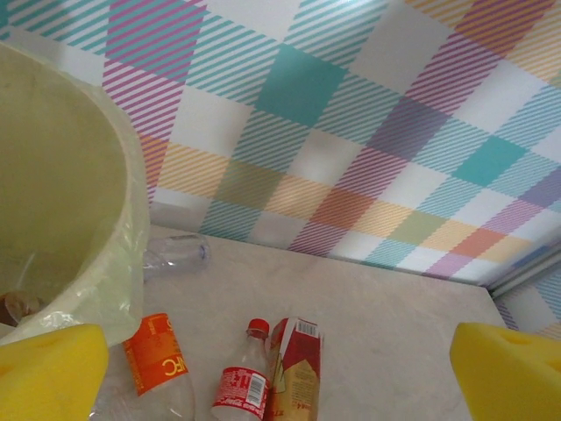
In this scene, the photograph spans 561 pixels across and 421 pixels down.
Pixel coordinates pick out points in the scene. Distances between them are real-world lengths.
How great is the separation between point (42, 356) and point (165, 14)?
366 millimetres

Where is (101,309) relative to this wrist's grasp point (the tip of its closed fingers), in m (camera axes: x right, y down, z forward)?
(-0.096, 0.018, 0.093)

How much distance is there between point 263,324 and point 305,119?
0.943 ft

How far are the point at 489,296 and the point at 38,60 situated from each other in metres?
0.978

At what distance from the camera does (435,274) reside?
0.812 metres

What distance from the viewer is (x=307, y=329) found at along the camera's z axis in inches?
18.90

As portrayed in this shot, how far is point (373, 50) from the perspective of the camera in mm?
398

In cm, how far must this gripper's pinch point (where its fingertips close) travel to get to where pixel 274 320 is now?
47.3

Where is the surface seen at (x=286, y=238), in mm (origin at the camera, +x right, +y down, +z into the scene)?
(20, 49, 644)

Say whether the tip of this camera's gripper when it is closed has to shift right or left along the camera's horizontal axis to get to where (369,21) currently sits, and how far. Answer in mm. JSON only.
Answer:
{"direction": "right", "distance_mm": 102}

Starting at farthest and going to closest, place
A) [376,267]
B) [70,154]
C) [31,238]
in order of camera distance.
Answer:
[376,267] > [31,238] > [70,154]

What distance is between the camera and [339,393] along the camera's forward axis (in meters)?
0.510

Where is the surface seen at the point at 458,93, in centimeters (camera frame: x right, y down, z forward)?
(24.3, -15.7, 45.3)

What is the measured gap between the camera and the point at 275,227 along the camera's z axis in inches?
24.36

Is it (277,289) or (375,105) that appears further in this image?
(277,289)

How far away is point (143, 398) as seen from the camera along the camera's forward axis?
1.213 feet

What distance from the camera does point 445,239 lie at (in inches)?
27.78

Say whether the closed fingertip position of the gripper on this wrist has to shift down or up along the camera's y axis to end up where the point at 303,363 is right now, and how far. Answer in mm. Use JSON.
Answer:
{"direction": "down", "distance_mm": 162}

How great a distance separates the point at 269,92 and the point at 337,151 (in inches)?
5.48

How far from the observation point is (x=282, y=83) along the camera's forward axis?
0.417 meters

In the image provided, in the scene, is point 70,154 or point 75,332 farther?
point 70,154

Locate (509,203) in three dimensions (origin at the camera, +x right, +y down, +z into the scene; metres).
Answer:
(0.442, -0.014, 0.643)

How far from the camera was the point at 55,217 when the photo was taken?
312 mm

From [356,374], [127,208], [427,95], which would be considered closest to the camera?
[127,208]

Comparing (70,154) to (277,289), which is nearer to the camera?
(70,154)

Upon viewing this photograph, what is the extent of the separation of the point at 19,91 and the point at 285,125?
11.45 inches

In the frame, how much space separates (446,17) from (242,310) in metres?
0.466
